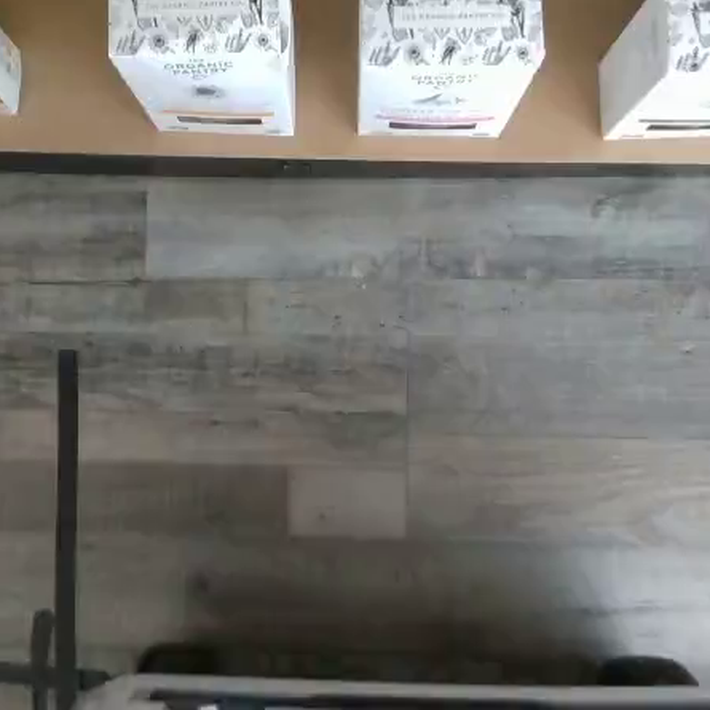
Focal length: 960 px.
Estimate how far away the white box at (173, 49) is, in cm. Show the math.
Physical size ≈ 12.6 cm
Edge pixels: (109, 48), (292, 52)
Size in the image = √((292 − 109)² + (52 − 48)²) = 183 px
Depth = focal length × physical size / size in the image = 960 × 12.6 / 183 = 66.1 cm
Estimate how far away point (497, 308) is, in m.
0.878
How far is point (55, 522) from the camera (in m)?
0.894
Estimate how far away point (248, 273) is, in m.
0.898
